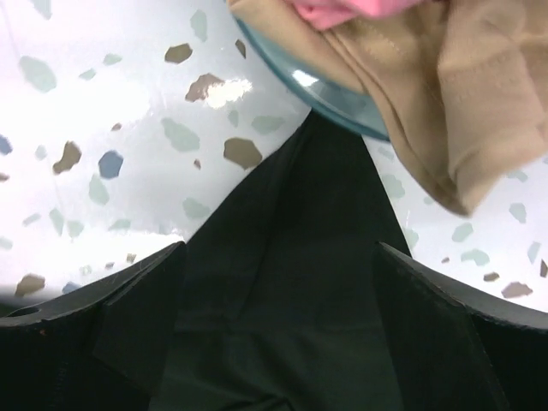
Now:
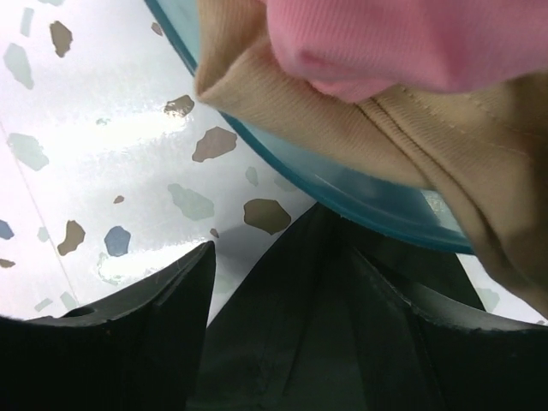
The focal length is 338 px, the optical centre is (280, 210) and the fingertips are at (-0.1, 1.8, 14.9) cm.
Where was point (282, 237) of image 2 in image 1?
[252, 173]
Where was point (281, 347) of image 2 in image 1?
[245, 265]
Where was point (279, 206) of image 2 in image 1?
[253, 146]
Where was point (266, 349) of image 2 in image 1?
[232, 267]
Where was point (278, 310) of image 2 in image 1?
[245, 233]
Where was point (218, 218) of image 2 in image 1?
[202, 151]
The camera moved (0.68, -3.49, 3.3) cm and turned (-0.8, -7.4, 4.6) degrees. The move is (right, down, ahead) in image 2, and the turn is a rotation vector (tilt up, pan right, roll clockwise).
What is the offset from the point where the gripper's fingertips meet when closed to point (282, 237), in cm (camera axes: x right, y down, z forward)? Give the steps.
Same point in image 1: (252, 173)
Lens distortion: small
Corrected for the turn = (252, 173) rotated by (0.8, 7.4, -4.6) degrees = (293, 169)
Shift in y = 169 − 237 = -68 px
Pixels from centre = 169 − 210 = -41 px
Depth = (focal length × move down − pixels from centre × move ahead) / shift = (338 × (-3.49) − (-41) × 3.3) / (-68) = (-1179.62 − (-135.3)) / (-68) = -1044.32 / (-68) = 15.4 cm
Right of the camera = (x − centre x) × depth / focal length = (282 − 280) × 15.4 / 338 = 0.1 cm
Down from the camera = (y − centre y) × depth / focal length = (237 − 210) × 15.4 / 338 = 1.2 cm
Offset = (right, down, depth) − fingertips = (0.1, 1.2, 15.4) − (-0.1, 1.8, 14.9) = (0.2, -0.6, 0.5) cm
Would closing now pinch that exact spot? maybe
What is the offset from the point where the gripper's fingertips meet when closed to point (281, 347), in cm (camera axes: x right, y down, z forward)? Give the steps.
Same point in image 1: (245, 265)
Lens distortion: small
Corrected for the turn = (245, 265) rotated by (0.8, 7.4, -4.6) degrees = (293, 261)
Shift in y = 261 − 347 = -86 px
Pixels from centre = 261 − 210 = 51 px
Depth = (focal length × move down − pixels from centre × move ahead) / shift = (338 × (-3.49) − 51 × 3.3) / (-86) = (-1179.62 − 168.3) / (-86) = -1347.92 / (-86) = 15.7 cm
Right of the camera = (x − centre x) × depth / focal length = (281 − 280) × 15.7 / 338 = 0.0 cm
Down from the camera = (y − centre y) × depth / focal length = (347 − 210) × 15.7 / 338 = 6.4 cm
Offset = (right, down, depth) − fingertips = (0.0, 6.4, 15.7) − (-0.1, 1.8, 14.9) = (0.1, 4.6, 0.8) cm
Would closing now pinch that exact spot? no
